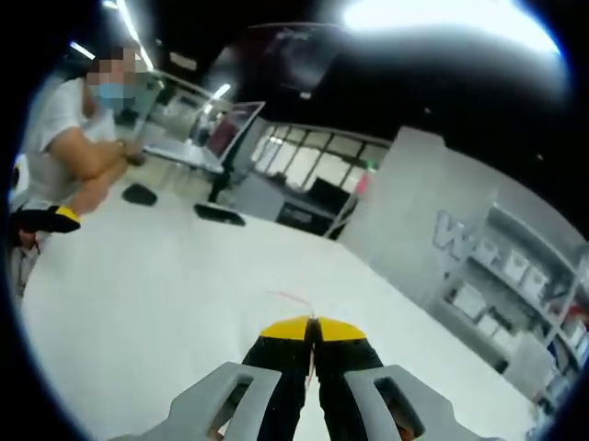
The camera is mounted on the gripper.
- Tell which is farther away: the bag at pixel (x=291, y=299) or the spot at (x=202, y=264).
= bag at pixel (x=291, y=299)
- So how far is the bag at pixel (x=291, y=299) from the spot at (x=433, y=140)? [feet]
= 9.9
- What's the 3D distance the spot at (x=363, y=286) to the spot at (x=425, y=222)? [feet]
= 6.8
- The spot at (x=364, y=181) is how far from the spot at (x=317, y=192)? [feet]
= 4.1
